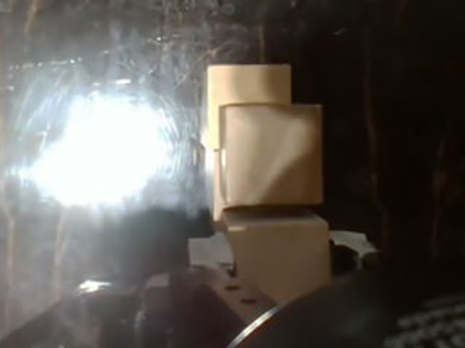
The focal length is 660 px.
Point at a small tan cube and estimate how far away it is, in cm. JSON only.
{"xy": [272, 135], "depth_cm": 20.2}
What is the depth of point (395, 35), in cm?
26.1
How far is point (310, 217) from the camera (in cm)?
20.0
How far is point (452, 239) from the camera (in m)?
0.26
